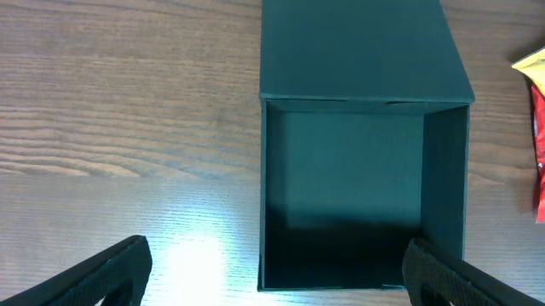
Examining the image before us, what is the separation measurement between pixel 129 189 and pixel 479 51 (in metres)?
0.459

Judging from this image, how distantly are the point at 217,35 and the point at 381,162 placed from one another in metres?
0.250

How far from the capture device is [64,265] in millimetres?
336

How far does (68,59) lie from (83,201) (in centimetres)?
17.1

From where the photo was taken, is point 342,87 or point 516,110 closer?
point 342,87

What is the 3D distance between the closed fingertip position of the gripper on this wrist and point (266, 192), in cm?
24.0

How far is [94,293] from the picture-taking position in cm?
6.8

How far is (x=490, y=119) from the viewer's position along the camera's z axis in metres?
0.338

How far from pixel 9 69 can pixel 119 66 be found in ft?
0.423

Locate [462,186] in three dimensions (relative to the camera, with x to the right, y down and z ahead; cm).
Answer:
(18.0, 3.2, 26.2)

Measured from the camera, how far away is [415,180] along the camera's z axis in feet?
1.109

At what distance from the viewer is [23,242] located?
1.094 feet

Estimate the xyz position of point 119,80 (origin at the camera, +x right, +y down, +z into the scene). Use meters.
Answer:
(-0.185, -0.087, 0.328)

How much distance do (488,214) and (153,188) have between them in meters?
0.416

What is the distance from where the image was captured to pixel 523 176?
0.342 meters

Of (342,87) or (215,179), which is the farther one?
(215,179)

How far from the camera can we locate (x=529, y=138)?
340mm

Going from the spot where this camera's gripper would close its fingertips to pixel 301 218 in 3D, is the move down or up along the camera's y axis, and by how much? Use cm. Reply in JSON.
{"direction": "down", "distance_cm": 4.5}

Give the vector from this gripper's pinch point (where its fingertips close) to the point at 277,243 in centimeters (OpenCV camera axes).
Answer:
(0.4, 7.6, 24.2)

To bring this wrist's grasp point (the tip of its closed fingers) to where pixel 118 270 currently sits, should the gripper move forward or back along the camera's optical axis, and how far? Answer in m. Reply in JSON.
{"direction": "back", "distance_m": 0.018}

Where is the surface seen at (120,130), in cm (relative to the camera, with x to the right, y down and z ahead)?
(-18.5, -2.8, 33.0)

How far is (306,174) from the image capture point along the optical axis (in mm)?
335

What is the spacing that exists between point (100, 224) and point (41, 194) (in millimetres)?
79

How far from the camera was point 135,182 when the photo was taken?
333mm

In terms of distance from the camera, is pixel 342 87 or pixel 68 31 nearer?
pixel 342 87
